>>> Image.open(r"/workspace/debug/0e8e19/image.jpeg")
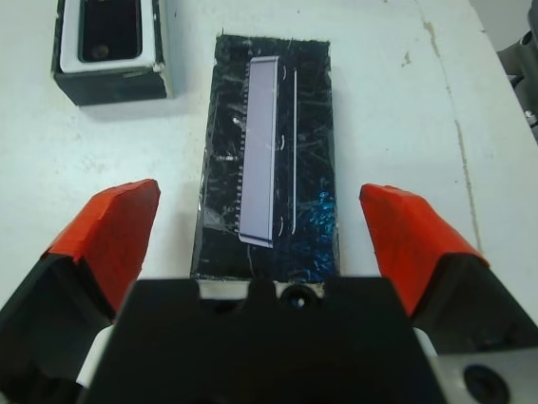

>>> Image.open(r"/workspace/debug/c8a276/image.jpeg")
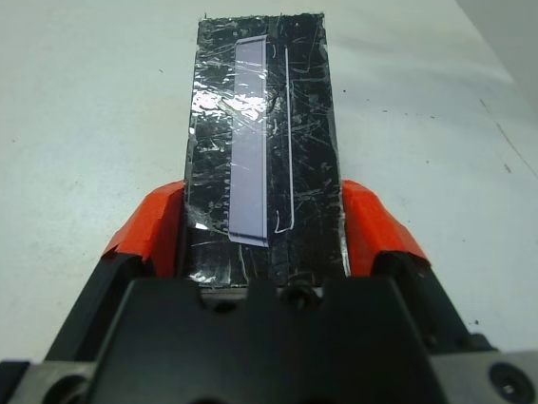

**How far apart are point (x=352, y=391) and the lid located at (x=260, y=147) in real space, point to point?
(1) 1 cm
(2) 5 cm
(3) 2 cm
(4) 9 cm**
4

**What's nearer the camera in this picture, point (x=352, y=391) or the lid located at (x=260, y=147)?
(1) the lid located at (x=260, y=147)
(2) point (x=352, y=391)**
2

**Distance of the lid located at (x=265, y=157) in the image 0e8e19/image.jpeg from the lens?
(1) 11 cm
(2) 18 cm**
1

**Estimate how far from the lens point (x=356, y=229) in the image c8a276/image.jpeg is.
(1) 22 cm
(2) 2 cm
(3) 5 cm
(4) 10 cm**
4

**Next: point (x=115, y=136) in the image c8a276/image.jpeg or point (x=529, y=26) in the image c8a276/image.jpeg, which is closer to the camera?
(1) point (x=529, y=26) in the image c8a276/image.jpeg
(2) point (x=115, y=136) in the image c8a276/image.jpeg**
2

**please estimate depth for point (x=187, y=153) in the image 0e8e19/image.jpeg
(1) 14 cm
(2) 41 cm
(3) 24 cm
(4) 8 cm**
1

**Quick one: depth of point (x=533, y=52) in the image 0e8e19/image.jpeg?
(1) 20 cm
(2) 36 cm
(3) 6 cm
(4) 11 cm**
1

